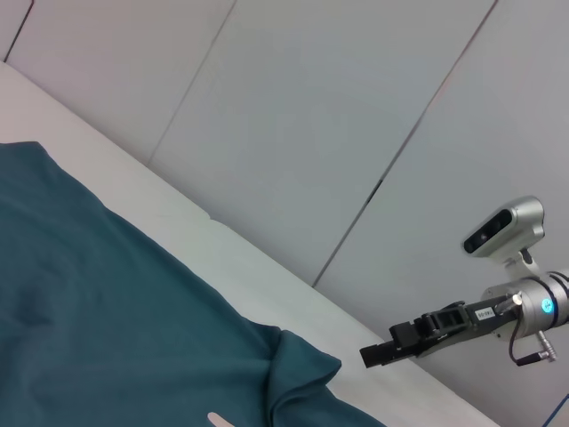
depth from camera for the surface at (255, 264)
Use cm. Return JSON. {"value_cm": 81.2}
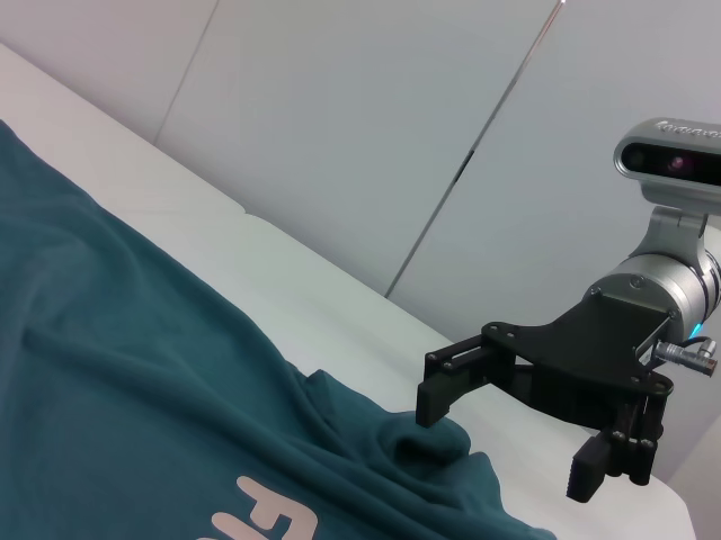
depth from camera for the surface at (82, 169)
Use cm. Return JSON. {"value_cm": 68.6}
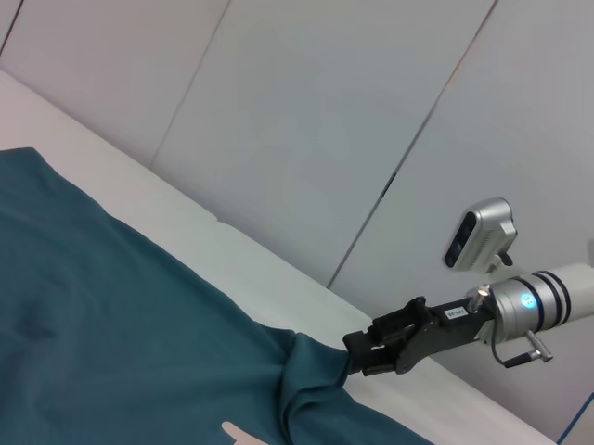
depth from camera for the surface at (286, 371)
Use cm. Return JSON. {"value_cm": 48.2}
